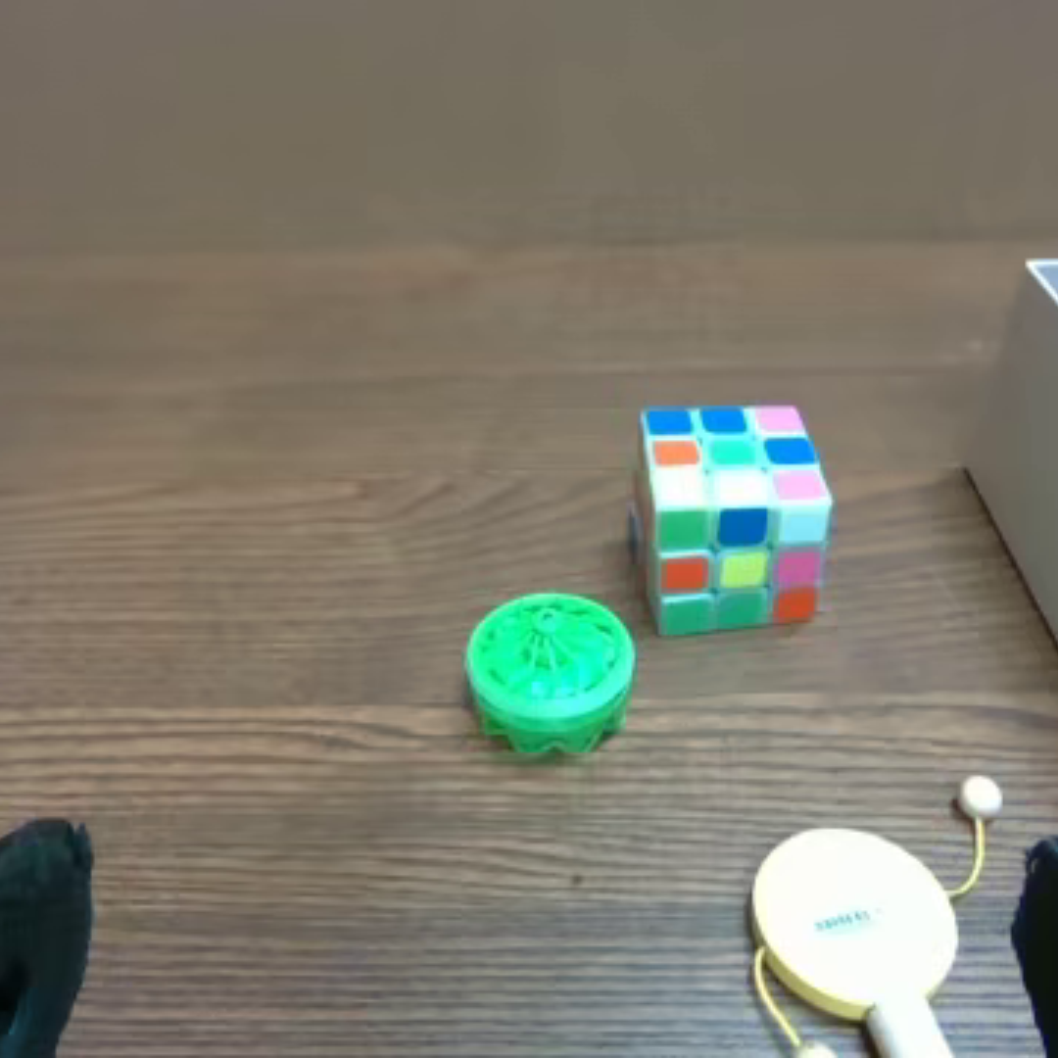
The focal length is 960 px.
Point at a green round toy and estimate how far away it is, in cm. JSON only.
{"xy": [551, 645], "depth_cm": 29.8}
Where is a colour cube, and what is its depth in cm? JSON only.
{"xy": [727, 480], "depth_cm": 30.7}
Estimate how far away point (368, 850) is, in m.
0.27
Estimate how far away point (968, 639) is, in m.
0.33
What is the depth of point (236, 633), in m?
0.34
